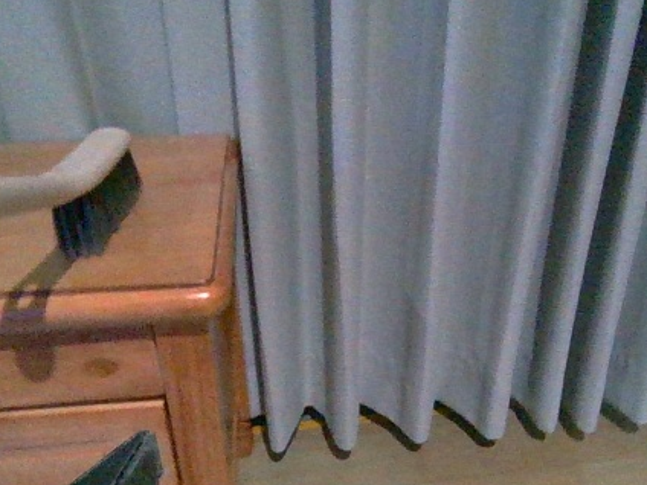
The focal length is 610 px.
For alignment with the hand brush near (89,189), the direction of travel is left.
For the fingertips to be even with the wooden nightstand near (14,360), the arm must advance 26 cm.
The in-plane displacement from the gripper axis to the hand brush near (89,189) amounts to 20 cm to the left and 7 cm down.
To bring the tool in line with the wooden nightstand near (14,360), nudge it left.
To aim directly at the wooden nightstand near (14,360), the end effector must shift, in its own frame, down.
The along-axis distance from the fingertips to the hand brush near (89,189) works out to 36 cm.
